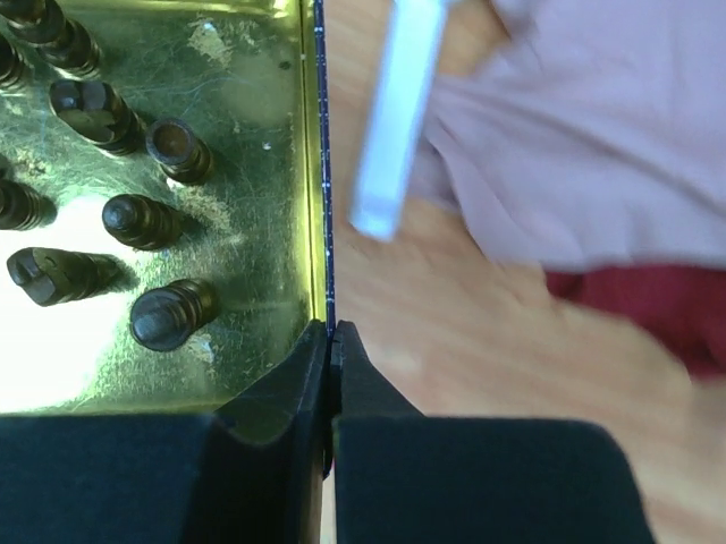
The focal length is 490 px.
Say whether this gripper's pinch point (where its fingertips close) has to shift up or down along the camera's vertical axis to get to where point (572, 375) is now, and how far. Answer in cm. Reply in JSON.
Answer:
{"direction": "down", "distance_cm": 5.7}

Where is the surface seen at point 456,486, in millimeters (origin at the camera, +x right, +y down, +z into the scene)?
(6, 14, 31)

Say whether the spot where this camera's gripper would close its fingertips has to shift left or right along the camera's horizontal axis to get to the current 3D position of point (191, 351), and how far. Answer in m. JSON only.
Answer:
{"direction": "left", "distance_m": 0.051}

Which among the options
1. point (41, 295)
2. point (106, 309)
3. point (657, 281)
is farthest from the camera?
point (657, 281)

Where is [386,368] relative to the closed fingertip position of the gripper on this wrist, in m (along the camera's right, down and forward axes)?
(0.025, 0.047, 0.184)

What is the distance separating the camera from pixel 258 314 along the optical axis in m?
0.172

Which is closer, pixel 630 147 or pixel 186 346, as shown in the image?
pixel 186 346

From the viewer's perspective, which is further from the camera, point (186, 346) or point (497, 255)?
point (497, 255)

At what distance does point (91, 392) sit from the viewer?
6.41 inches

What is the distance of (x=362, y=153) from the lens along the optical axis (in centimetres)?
33.0

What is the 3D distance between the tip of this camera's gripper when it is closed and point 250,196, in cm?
6.0

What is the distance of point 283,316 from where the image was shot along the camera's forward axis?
6.84 inches

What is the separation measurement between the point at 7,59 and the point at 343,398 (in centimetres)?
16.2

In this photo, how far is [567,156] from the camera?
0.307m

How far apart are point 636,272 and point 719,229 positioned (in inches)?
2.41

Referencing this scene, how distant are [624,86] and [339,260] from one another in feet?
0.686

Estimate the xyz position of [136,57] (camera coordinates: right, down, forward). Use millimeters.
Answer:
(-79, -75, 167)

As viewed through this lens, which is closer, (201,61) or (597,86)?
(201,61)

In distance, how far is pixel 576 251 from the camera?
32.9 centimetres

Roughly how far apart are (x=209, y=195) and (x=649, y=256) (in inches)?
11.36

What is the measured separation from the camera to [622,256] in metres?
0.331

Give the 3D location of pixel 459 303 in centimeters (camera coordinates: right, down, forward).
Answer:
(6.8, 2.2, 34.3)

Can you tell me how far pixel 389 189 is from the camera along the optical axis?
0.313 m

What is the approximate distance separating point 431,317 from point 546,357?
92mm

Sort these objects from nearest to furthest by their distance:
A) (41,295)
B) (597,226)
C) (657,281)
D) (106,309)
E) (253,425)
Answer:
1. (253,425)
2. (41,295)
3. (106,309)
4. (597,226)
5. (657,281)

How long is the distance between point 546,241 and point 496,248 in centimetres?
3.3

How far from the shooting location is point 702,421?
0.380 m
